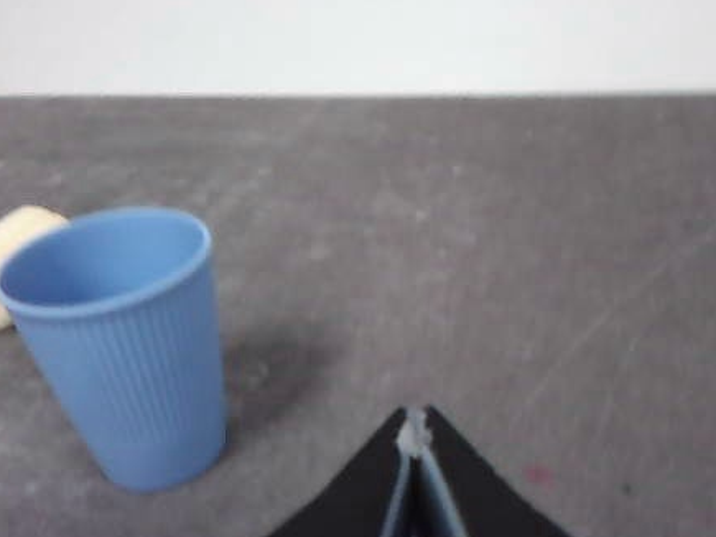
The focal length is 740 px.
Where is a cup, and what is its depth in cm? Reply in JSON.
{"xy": [117, 345], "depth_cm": 27.5}
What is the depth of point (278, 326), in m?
0.428
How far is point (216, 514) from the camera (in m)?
0.315
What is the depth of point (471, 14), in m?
0.699
